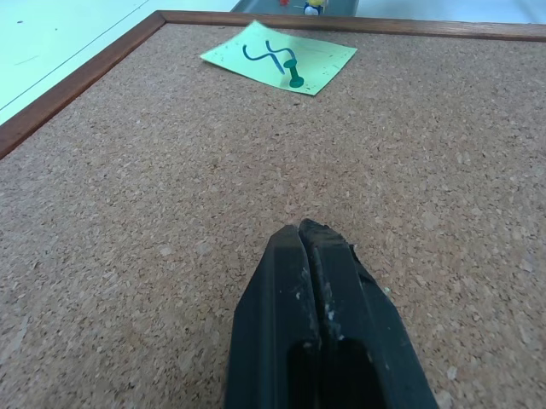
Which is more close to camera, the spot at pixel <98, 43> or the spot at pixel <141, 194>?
Checking the spot at pixel <98, 43> against the spot at pixel <141, 194>, the one with less depth is the spot at pixel <141, 194>.
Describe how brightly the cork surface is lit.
The cork surface is lit by soft, fairly even light, without harsh shadows.
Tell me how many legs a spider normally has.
A spider normally has eight legs.
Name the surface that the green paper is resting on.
The cork board
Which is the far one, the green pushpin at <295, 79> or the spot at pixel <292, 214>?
Seen from the camera, of the green pushpin at <295, 79> and the spot at pixel <292, 214> the further one is the green pushpin at <295, 79>.
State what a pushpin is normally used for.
A pushpin is normally used to fasten paper to a board or wall.
